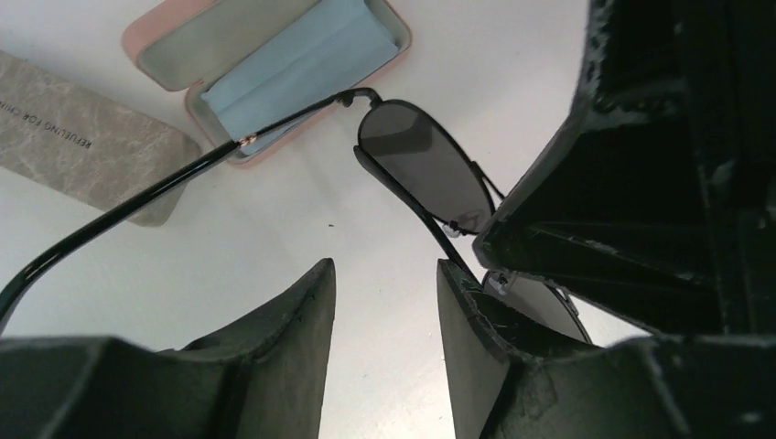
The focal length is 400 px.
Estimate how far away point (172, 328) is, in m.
0.262
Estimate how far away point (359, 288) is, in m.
0.273
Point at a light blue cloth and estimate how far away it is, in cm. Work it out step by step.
Location: (335, 46)
Edges: (275, 37), (320, 99)
Apparent size = √((320 - 275)² + (99 - 37)²) = 77 px
Physical size ≈ 5.5 cm
Distance from the camera = focal length · physical size / apparent size = 400 · 5.5 / 77 = 28.6 cm
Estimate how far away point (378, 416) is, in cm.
26.3
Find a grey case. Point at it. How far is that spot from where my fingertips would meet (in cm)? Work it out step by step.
Where the fingertips would meet: pixel (385, 269), depth ≈ 14.9 cm
Grey case: pixel (84, 145), depth ≈ 24.2 cm
Forward = object depth - fingertip depth = 24.2 - 14.9 = 9.3 cm
Right of the fingertips ≈ -18.8 cm
Down from the fingertips ≈ -6.5 cm
Total distance = √(forward² + right² + down²) = √(9.3² + (-18.8)² + (-6.5)²) = 22.0 cm
